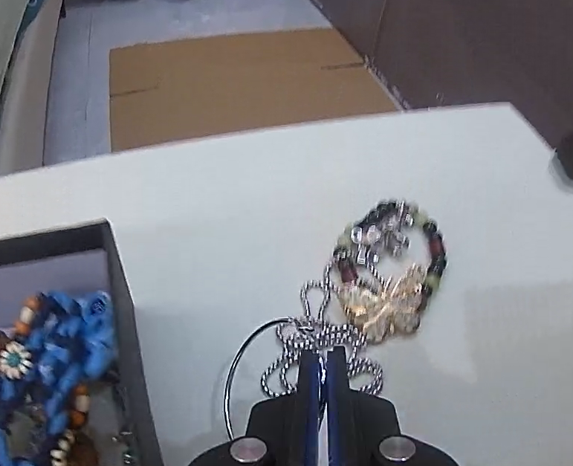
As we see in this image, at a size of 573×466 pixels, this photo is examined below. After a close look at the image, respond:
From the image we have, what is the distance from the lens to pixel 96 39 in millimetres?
1206

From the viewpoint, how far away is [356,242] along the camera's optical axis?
228mm

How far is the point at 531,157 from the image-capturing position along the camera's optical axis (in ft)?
0.961

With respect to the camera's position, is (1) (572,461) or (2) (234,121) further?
(2) (234,121)

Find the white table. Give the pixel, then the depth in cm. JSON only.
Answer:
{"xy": [507, 328], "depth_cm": 20.7}

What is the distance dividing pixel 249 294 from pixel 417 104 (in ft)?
3.087

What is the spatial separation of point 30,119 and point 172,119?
1.205 feet

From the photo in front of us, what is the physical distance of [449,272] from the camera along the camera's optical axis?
227 mm

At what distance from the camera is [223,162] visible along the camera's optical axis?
262 mm

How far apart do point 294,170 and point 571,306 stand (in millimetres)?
178

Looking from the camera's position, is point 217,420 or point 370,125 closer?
point 217,420

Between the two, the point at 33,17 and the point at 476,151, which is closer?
the point at 476,151

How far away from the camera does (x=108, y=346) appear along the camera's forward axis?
137mm

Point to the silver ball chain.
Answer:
[316, 328]

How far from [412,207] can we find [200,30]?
1.219 meters

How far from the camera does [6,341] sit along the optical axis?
0.522 feet

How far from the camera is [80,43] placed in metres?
1.188

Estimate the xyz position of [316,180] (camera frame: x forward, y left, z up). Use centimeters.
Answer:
(25.9, -1.7, 3.0)

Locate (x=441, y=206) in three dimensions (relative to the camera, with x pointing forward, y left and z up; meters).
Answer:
(0.256, -0.090, 0.015)
